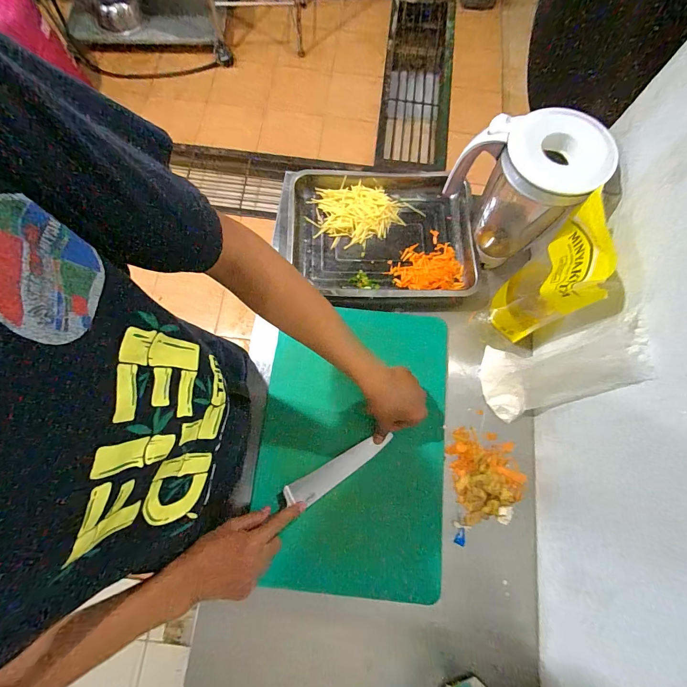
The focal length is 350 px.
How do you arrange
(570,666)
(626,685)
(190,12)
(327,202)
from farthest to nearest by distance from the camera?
(190,12), (327,202), (570,666), (626,685)

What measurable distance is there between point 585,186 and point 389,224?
32.7cm

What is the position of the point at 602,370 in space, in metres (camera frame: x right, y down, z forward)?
(0.311, 0.033, 0.416)

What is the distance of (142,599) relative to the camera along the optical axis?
1.269ft

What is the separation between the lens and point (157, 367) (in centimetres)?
29.3

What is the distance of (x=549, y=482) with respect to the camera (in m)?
0.52

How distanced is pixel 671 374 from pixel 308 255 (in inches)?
21.10

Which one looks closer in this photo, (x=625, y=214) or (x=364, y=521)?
(x=625, y=214)

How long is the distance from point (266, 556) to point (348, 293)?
0.41 metres

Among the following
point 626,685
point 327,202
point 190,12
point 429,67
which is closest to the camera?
point 626,685

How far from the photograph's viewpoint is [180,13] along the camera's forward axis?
159.4 centimetres

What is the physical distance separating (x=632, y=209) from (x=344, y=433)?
0.49 m

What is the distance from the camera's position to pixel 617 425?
1.344 feet

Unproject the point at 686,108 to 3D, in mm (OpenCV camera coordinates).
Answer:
(374, -256, 378)

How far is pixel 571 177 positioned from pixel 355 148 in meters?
1.50

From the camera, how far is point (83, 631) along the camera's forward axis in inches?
13.73

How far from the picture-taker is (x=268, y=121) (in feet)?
5.68

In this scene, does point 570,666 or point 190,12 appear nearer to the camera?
point 570,666

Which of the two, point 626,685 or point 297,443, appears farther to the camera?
point 297,443

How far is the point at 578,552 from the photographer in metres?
0.43

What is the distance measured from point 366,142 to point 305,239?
4.263 ft

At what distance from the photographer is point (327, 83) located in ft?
5.62

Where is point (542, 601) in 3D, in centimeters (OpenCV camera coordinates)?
(28.5, 36.9, 49.7)
